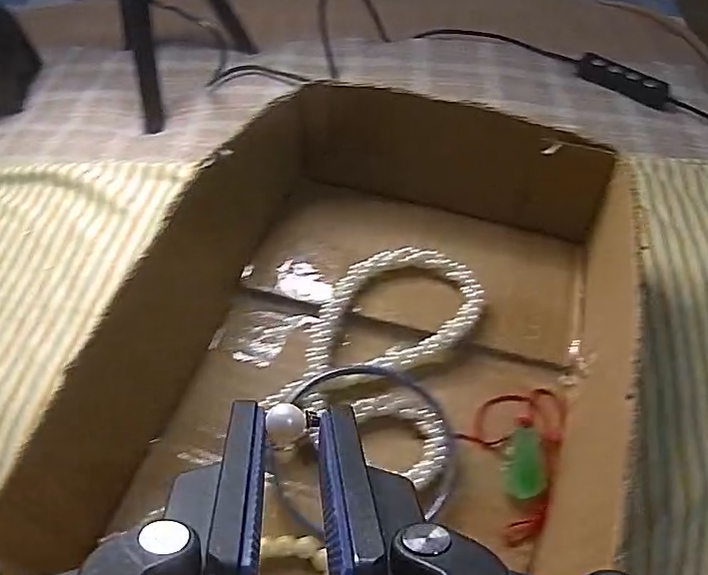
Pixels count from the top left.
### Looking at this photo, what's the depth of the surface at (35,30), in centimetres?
49.6cm

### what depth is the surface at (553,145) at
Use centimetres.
26.6cm

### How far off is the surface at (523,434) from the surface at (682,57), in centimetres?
38.8cm

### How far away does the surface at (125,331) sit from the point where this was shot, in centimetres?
21.2cm

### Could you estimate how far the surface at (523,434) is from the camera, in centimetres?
23.3cm

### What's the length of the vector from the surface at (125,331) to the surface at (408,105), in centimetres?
16.4cm

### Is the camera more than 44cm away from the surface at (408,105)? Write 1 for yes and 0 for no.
0

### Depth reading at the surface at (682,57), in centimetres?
44.1cm

